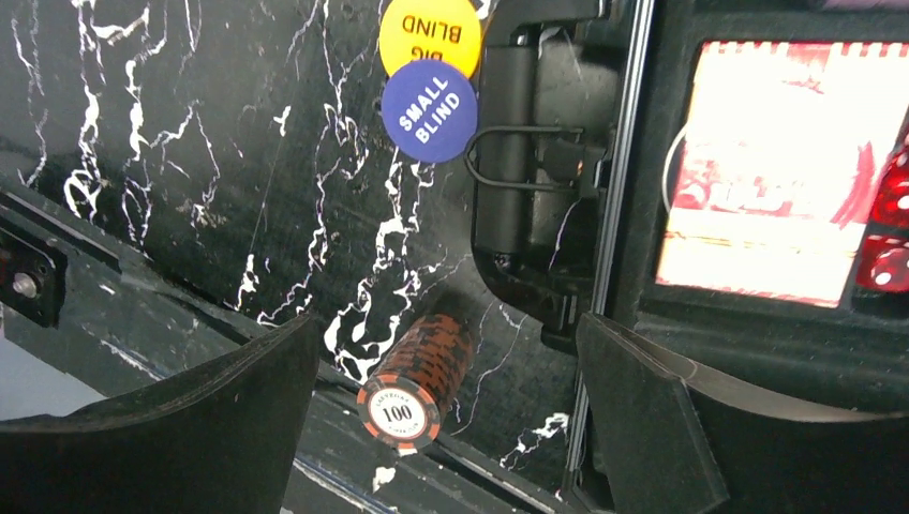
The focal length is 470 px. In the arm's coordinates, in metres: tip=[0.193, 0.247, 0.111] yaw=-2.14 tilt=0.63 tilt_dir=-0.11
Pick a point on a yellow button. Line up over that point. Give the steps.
Yellow button: at (430, 27)
Going straight down, the gripper lands at: (486, 250)
Offset right in the picture: about -0.031 m
Offset up in the picture: about 0.098 m
Picture right, in the arm's axes = (cos(yaw), sin(yaw)) = (cos(-2.14), sin(-2.14)) = (-0.539, -0.842)
Picture up, in the arm's axes = (-sin(yaw), cos(yaw)) = (0.842, -0.539)
Move = offset right * picture right + offset up * picture up = -0.031 * (-0.539, -0.842) + 0.098 * (0.842, -0.539) = (0.099, -0.027) m
New position = tip + move = (0.193, 0.247) + (0.099, -0.027) = (0.292, 0.220) m
Length of the move = sqrt(0.099^2 + (-0.027)^2) = 0.103 m
Lined up already (within 0.02 m)? 0.103 >= 0.02, so no
